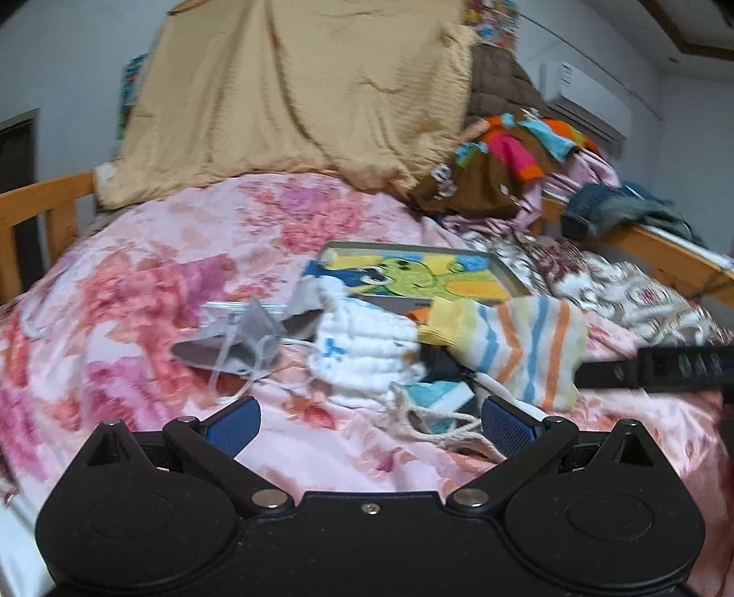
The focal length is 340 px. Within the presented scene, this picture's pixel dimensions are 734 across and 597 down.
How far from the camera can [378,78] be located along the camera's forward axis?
1.037m

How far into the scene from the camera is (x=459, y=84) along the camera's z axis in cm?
86.0

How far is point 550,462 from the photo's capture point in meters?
0.071

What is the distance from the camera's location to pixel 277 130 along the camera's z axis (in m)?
0.904

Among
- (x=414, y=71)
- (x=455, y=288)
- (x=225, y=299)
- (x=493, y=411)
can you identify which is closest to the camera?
(x=493, y=411)

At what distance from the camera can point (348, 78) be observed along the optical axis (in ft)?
3.348

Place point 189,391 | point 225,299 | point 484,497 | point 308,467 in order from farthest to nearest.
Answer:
point 225,299, point 189,391, point 308,467, point 484,497

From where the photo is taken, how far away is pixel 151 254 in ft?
1.279

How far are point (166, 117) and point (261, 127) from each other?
1.205ft

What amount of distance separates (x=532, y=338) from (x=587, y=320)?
20.9 centimetres

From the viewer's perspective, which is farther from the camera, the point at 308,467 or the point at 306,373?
the point at 306,373

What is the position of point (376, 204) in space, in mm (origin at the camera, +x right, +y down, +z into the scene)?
(14, -303, 897)

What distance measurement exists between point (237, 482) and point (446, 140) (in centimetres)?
105.7

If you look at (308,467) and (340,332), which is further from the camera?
(340,332)

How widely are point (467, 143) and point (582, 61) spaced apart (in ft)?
5.177

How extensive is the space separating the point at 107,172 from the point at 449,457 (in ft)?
3.024

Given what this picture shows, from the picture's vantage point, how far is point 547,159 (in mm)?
729

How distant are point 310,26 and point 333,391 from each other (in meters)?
1.331

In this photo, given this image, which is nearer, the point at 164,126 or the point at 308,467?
the point at 308,467

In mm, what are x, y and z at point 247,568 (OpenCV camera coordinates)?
(-20, 40, 41)

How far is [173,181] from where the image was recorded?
2.424ft

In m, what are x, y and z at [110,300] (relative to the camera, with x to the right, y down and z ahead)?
(-0.253, -0.016, 0.262)

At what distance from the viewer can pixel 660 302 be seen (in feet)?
1.346
